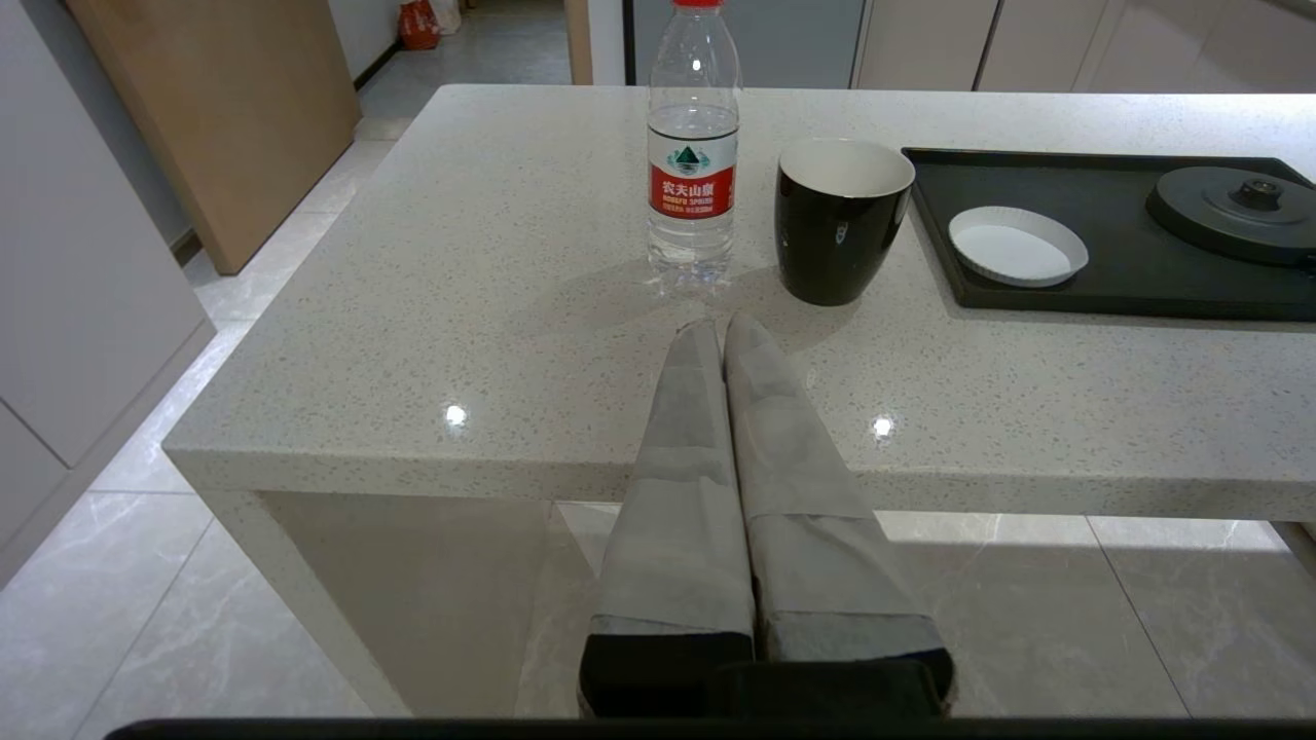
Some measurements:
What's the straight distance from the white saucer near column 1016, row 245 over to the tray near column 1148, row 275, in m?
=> around 0.100 metres
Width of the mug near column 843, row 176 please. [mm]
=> around 82 millimetres
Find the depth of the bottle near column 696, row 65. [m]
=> around 0.406 metres
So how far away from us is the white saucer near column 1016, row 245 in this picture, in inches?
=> around 21.1 inches
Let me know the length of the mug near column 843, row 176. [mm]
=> around 119 millimetres
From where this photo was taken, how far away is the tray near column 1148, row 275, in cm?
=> around 51.7 centimetres
